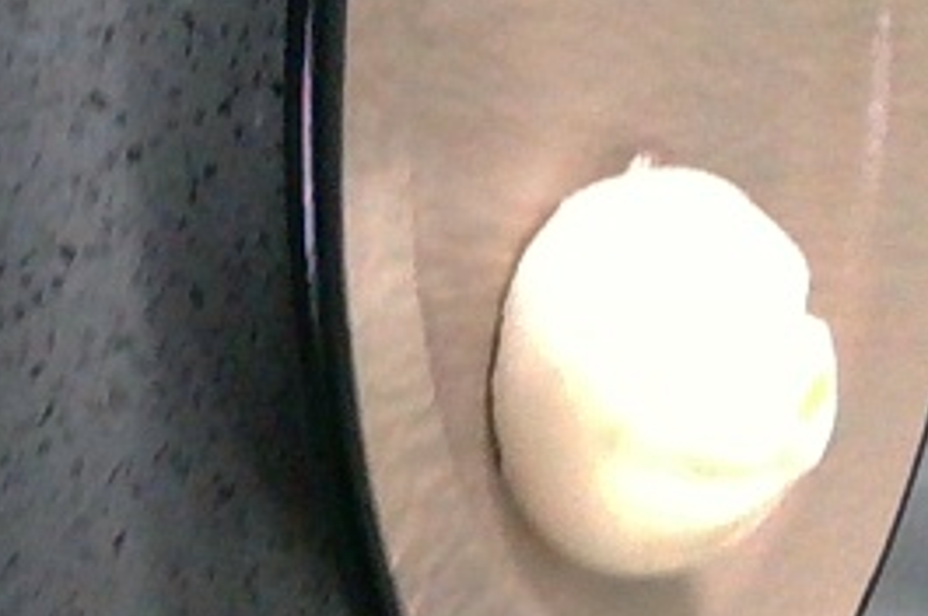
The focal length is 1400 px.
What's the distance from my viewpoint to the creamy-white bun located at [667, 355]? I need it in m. 0.179
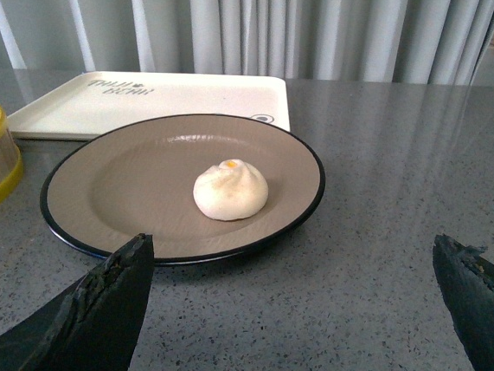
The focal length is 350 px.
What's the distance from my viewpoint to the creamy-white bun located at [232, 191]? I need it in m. 0.255
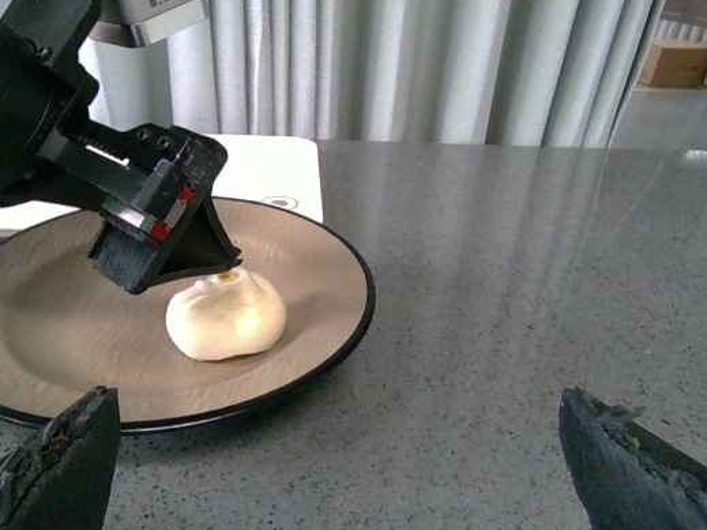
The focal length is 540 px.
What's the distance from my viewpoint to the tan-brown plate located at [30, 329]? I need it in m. 0.280
